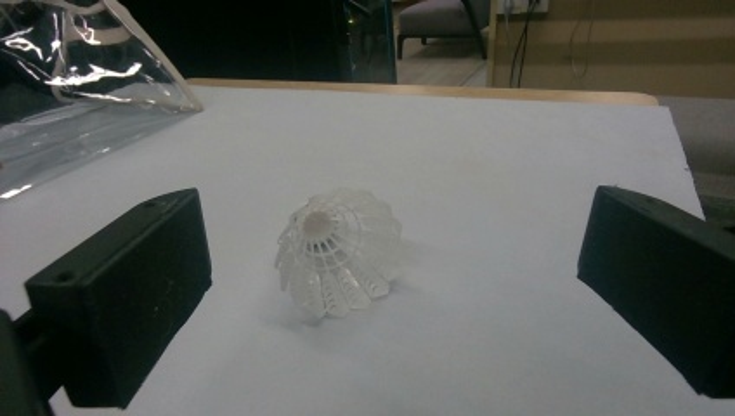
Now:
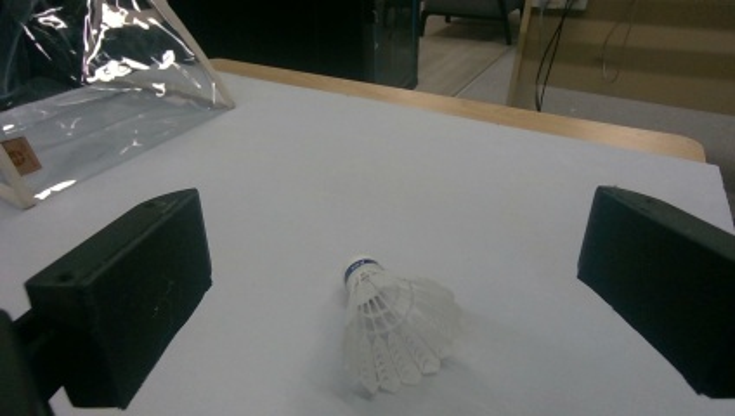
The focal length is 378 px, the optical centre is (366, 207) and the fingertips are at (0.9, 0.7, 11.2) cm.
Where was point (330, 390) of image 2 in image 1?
[277, 323]
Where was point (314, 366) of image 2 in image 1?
[263, 304]
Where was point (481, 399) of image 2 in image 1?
[430, 314]
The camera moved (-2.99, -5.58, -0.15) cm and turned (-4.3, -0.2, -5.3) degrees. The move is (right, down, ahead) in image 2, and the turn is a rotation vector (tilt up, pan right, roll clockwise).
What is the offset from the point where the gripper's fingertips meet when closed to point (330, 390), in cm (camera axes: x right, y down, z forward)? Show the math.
In image 1: (277, 323)
Lens distortion: small
With the camera's turn undone = (277, 323) rotated by (4.3, 0.2, 5.3) degrees = (271, 284)
Parallax in y = 284 - 390 = -106 px
Pixels from centre = 284 - 207 = 77 px
Depth = (focal length * move down - pixels from centre * move ahead) / parallax = (378 * (-5.58) - 77 * (-0.15)) / (-106) = (-2109.24 - (-11.55)) / (-106) = -2097.69 / (-106) = 19.8 cm
Right of the camera = (x - centre x) * depth / focal length = (330 - 366) * 19.8 / 378 = -1.9 cm
Down from the camera = (y - centre y) * depth / focal length = (390 - 207) * 19.8 / 378 = 9.6 cm
Offset = (right, down, depth) - fingertips = (-1.9, 9.6, 19.8) - (0.9, 0.7, 11.2) = (-2.8, 8.9, 8.6) cm
Between the fingers? no
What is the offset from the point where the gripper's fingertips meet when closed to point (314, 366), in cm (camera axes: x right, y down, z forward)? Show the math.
In image 1: (263, 304)
Lens distortion: small
With the camera's turn undone = (263, 304) rotated by (4.3, 0.2, 5.3) degrees = (259, 265)
Parallax in y = 265 - 366 = -101 px
Pixels from centre = 265 - 207 = 58 px
Depth = (focal length * move down - pixels from centre * move ahead) / parallax = (378 * (-5.58) - 58 * (-0.15)) / (-101) = (-2109.24 - (-8.7)) / (-101) = -2100.54 / (-101) = 20.8 cm
Right of the camera = (x - centre x) * depth / focal length = (314 - 366) * 20.8 / 378 = -2.9 cm
Down from the camera = (y - centre y) * depth / focal length = (366 - 207) * 20.8 / 378 = 8.7 cm
Offset = (right, down, depth) - fingertips = (-2.9, 8.7, 20.8) - (0.9, 0.7, 11.2) = (-3.8, 8.0, 9.6) cm
Between the fingers? no
